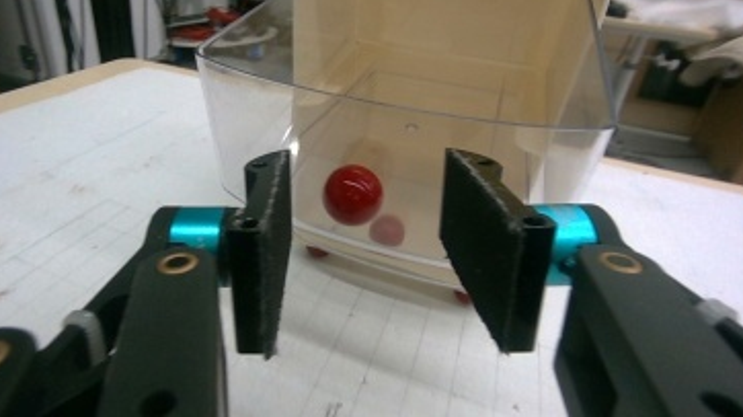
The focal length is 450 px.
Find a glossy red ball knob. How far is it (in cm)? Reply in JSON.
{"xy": [354, 185], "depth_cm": 12.6}
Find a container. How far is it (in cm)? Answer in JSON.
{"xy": [423, 52], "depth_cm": 33.7}
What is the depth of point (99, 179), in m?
0.346
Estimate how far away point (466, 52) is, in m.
0.328
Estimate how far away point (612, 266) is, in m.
0.067
